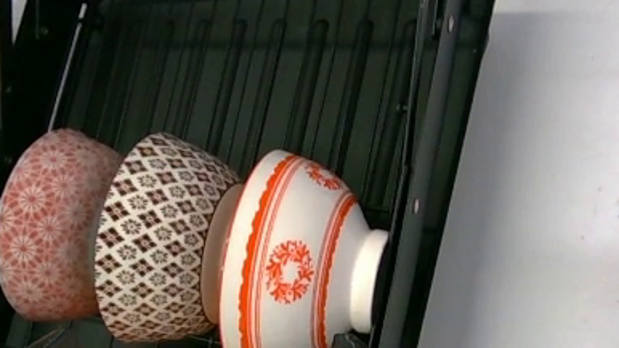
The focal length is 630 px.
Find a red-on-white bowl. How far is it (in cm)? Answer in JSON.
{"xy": [303, 254], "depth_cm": 27.1}
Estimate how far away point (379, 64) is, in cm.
38.7
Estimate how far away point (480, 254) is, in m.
0.372
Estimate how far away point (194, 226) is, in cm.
30.0
